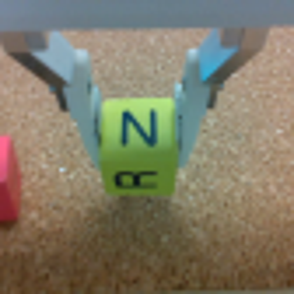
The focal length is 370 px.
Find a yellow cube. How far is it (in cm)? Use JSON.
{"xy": [138, 145], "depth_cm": 19.0}
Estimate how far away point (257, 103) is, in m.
0.304
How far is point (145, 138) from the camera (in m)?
0.191
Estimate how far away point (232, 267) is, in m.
0.199
